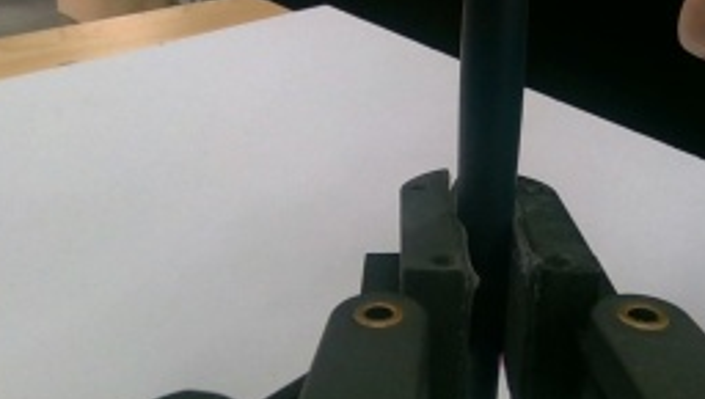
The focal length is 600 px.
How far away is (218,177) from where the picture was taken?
12.96 inches

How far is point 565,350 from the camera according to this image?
7.7cm

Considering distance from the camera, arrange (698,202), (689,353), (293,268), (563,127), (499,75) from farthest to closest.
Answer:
(563,127) → (698,202) → (293,268) → (499,75) → (689,353)

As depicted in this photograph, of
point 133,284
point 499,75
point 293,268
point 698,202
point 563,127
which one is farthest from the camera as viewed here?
point 563,127

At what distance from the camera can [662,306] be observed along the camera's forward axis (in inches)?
2.77

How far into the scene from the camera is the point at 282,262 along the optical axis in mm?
279

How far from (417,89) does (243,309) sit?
27.0cm

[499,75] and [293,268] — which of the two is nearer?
[499,75]

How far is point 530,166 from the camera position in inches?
15.46

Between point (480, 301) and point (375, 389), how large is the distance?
0.037 m

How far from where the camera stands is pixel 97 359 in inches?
8.77

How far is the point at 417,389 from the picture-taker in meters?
0.059

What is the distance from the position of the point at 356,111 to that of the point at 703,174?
260 millimetres

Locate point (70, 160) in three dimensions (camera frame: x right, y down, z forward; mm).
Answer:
(-144, -20, 321)

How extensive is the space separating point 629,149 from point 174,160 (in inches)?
12.67

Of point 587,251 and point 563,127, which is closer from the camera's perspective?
point 587,251

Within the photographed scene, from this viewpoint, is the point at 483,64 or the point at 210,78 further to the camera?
the point at 210,78

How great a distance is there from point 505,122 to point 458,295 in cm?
2.7

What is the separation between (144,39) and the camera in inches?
19.96

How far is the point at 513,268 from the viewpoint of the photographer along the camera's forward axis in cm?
8.7

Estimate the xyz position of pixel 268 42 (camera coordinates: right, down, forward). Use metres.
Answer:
(-0.066, -0.127, 0.495)

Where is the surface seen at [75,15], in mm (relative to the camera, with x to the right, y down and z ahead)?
(-941, -632, 2154)

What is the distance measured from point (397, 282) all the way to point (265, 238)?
0.688 feet
